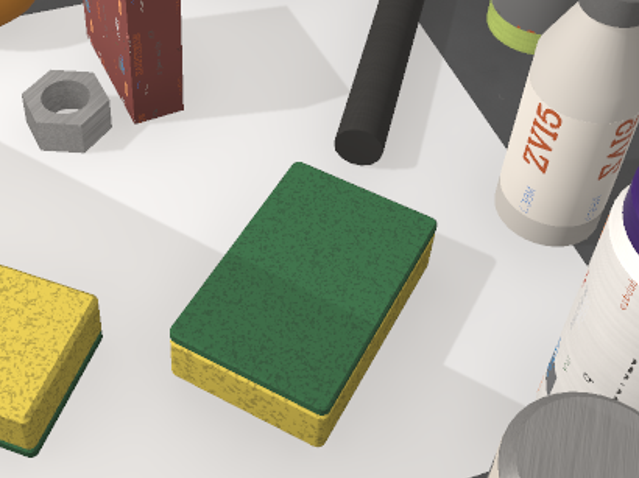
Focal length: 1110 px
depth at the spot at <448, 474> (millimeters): 457
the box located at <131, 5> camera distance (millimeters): 507
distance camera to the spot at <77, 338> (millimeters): 451
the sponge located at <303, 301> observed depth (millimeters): 465
